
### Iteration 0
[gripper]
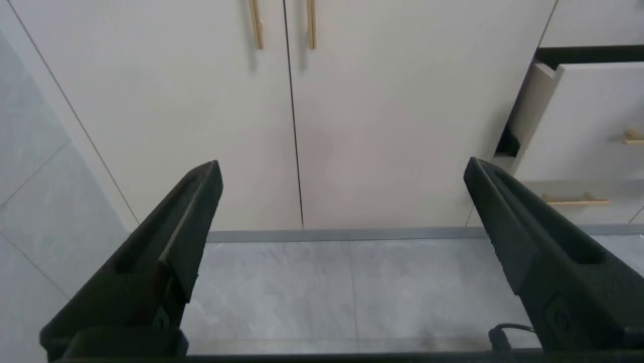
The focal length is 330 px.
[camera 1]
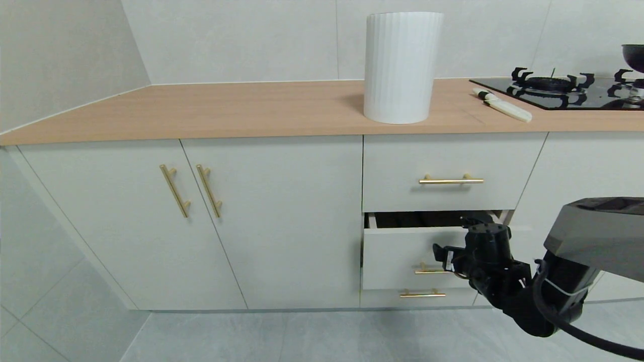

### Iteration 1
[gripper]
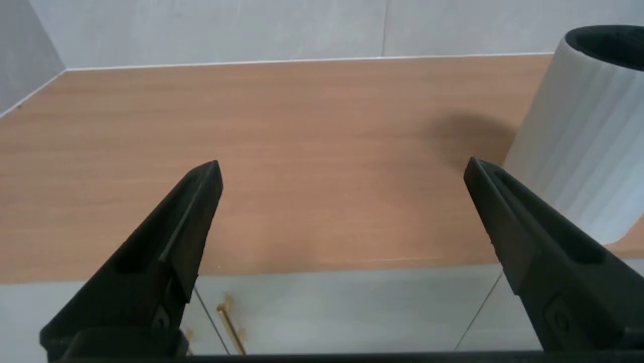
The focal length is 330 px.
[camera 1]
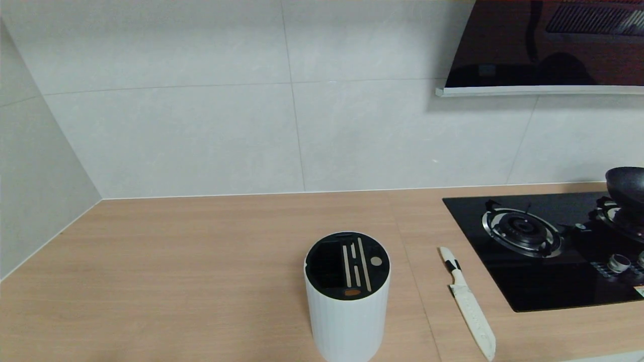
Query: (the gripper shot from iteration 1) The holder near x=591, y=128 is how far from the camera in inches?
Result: 12.0
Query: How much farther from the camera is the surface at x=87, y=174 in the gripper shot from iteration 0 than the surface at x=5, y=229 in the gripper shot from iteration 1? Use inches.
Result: 11.5
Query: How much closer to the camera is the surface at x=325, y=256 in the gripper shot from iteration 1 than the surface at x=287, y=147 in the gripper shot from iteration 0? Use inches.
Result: 12.5
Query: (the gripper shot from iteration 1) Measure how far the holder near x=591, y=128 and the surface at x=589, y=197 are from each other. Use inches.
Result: 3.1
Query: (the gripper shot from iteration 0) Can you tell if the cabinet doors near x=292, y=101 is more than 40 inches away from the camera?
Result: No
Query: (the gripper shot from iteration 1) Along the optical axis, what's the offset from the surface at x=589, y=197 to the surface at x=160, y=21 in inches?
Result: 16.4
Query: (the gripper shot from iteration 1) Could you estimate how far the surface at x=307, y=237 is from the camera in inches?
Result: 15.1
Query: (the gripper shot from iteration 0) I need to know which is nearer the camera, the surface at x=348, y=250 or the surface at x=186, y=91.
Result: surface at x=186, y=91
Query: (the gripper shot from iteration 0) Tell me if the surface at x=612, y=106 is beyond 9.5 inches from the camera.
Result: Yes
